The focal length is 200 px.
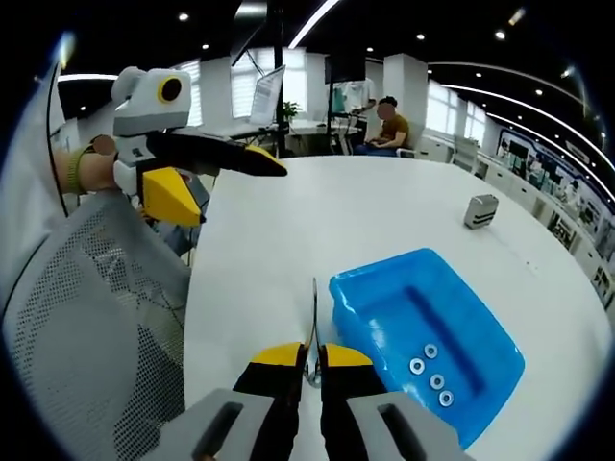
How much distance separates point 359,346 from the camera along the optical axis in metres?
0.13

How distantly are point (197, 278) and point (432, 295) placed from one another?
0.27m

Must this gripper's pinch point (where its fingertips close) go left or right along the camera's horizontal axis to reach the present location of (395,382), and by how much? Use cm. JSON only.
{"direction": "right", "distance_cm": 4.7}

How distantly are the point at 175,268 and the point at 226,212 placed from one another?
166 millimetres

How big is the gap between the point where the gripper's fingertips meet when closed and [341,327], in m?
0.04

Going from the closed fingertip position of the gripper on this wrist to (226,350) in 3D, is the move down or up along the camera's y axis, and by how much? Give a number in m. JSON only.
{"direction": "down", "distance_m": 0.032}

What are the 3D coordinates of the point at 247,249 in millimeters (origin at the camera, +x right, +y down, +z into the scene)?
(-84, 6, 265)

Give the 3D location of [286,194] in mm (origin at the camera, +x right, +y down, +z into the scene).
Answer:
(-47, -103, 405)

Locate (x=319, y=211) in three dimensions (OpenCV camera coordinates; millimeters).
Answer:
(16, -57, 348)

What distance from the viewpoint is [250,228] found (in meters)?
0.31

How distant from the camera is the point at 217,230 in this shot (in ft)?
0.99

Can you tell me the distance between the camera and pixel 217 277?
0.733 feet

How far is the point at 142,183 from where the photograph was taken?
0.09 m

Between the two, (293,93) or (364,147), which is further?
(293,93)

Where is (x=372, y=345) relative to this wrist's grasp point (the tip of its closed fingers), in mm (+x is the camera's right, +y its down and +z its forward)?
(35, 2, -12)

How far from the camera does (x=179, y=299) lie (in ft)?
0.64

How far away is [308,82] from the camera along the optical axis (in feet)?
10.29

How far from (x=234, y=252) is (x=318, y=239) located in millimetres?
117

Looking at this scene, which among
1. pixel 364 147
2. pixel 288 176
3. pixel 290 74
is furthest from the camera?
pixel 290 74

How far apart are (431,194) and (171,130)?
0.54 metres

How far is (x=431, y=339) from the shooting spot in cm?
15.5

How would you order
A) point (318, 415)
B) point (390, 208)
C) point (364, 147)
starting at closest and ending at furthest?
point (318, 415), point (390, 208), point (364, 147)

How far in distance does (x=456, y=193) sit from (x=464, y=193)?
5.4 centimetres

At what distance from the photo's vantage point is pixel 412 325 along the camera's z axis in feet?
0.56

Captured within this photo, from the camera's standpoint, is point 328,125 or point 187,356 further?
point 328,125

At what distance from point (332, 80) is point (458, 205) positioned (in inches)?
66.95

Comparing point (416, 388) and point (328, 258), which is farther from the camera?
point (328, 258)
